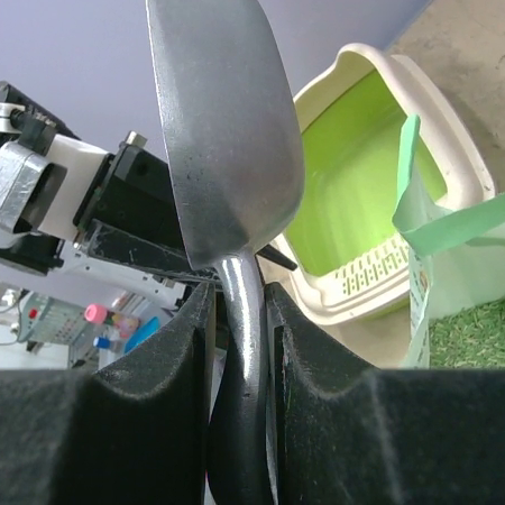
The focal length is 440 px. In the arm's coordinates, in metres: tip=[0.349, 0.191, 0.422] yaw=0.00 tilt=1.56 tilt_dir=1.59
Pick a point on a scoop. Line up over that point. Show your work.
Scoop: pixel (230, 128)
Spot straight below the gripper: right of the image
Gap right in the image ≈ 0.038 m, after correcting for the viewing angle (in raw pixels, the point is left of the landing spot)
Gap up in the image ≈ 0.017 m
Image right, in the arm's axes = (cos(yaw), sin(yaw)) = (cos(0.00), sin(0.00)) = (1.000, 0.000)
Image up, in the arm's axes = (-sin(yaw), cos(yaw)) = (0.000, 1.000)
Move = gap right × image right + gap up × image up = 0.038 × (1.000, 0.000) + 0.017 × (0.000, 1.000) = (0.038, 0.017) m
Target = tip + move = (0.349, 0.191) + (0.038, 0.017) = (0.387, 0.208) m
Length of the move = √(0.038² + 0.017²) = 0.042 m
Lined up to begin with (within 0.02 m)? 0.042 ≥ 0.02, so no
